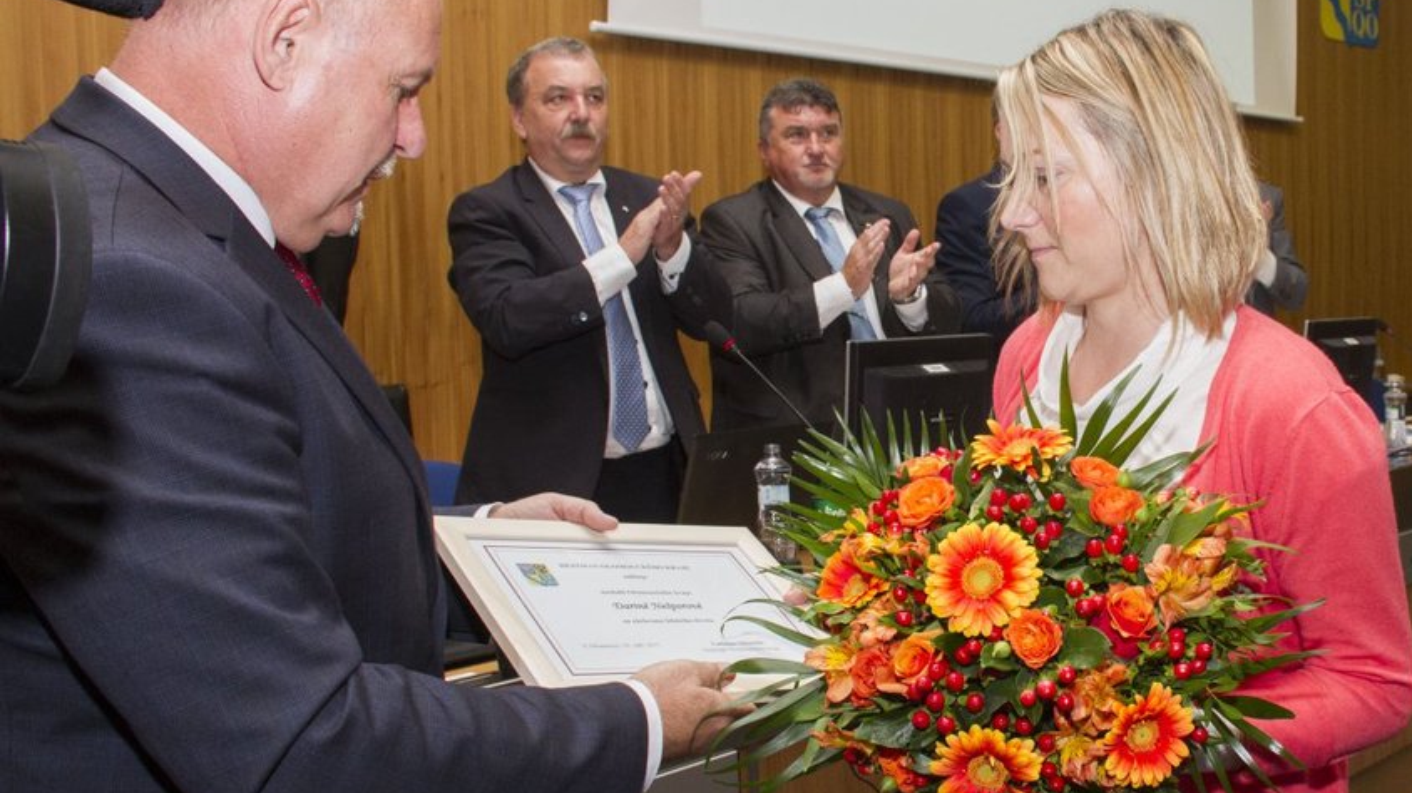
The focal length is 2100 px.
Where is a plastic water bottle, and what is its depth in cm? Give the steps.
Location: (773, 504)
Endpoints: (768, 444), (780, 562)
Span in the image = √((780 - 768)² + (562 - 444)²) = 119 px
Actual span ≈ 23.4 cm
Distance from the camera = focal length · actual span / span in the image = 2100 · 23.4 / 119 = 412.9 cm
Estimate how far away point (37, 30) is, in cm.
516.5
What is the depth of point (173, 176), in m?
2.714
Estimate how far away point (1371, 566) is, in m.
2.976
